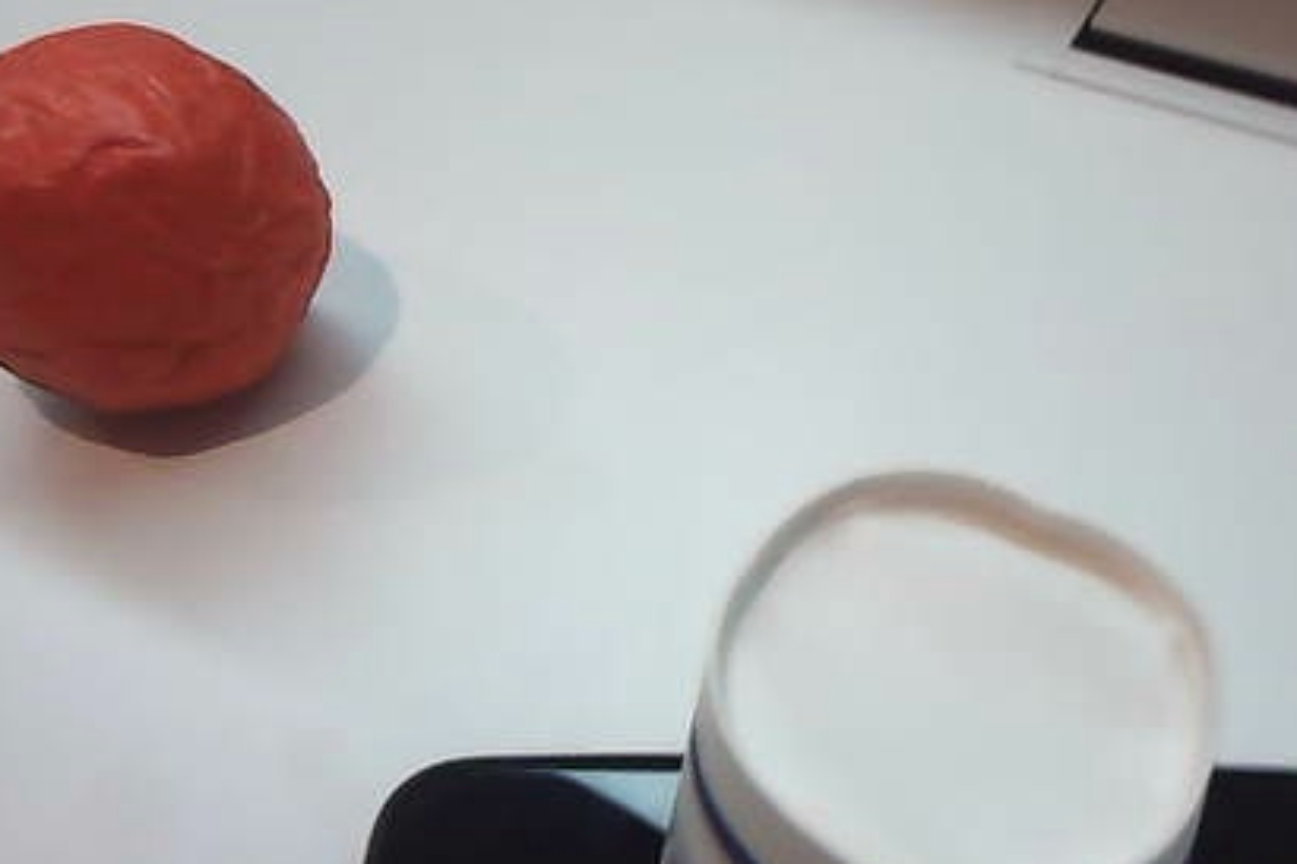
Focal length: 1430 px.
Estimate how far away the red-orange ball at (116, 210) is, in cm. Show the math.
Actual size ≈ 7.0 cm
Opposite edges: (31, 381), (196, 50)
Size in the image = √((196 − 31)² + (381 − 50)²) = 370 px
Depth = focal length × actual size ÷ size in the image = 1430 × 7.0 ÷ 370 = 27.1 cm
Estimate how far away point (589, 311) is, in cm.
32.5
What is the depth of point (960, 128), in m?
0.377
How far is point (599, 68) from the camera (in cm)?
39.2
